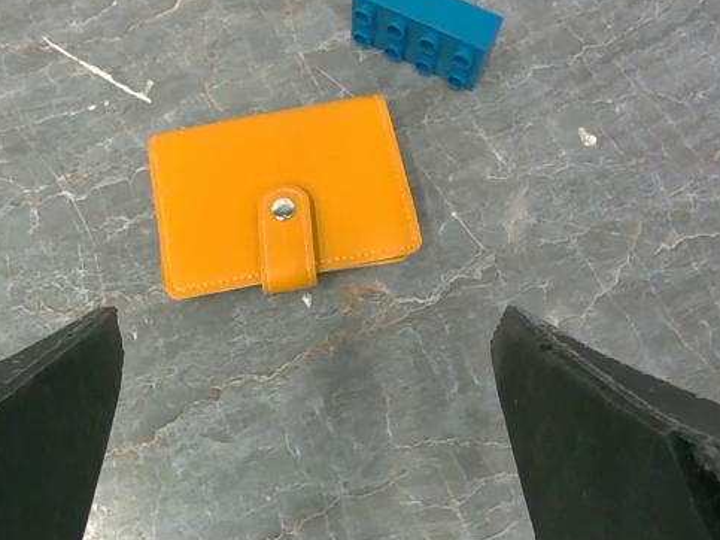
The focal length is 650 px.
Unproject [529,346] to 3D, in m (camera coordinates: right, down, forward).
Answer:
(0.032, 0.015, 0.127)

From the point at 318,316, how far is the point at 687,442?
196 mm

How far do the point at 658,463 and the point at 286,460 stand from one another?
0.609 ft

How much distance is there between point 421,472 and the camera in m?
0.249

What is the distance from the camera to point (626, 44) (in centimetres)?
30.6

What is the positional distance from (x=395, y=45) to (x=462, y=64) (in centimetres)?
3.3

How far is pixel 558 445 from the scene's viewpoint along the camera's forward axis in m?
0.113

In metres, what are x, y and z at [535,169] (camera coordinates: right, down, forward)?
(0.076, -0.044, 0.287)

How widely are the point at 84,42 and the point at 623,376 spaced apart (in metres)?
0.294

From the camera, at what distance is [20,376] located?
97 millimetres

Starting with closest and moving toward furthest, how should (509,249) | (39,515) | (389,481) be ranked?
1. (39,515)
2. (389,481)
3. (509,249)

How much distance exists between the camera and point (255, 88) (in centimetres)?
29.6

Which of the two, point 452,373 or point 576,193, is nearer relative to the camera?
point 452,373

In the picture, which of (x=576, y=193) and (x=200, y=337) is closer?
(x=200, y=337)

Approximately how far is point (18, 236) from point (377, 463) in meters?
0.181

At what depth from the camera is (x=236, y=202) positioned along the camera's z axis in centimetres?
26.2

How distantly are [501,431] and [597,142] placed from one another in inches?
5.28

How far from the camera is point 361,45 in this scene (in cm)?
30.2

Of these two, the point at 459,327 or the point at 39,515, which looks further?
the point at 459,327

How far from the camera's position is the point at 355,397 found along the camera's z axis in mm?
256

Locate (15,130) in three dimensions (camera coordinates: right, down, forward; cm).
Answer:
(-16.2, -6.5, 28.8)

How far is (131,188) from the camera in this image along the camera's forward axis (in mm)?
280

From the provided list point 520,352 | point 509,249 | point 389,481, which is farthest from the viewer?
point 509,249
